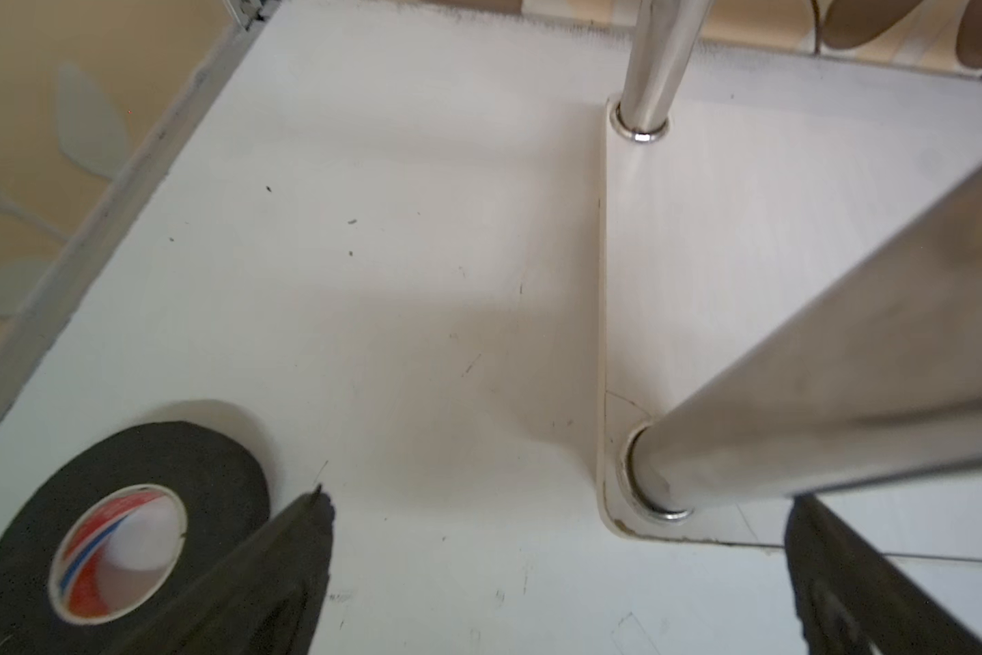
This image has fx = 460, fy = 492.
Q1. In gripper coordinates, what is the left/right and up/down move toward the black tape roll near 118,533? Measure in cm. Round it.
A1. Left: 18 cm; down: 9 cm

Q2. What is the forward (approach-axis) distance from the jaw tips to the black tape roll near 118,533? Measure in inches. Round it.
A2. 2 in

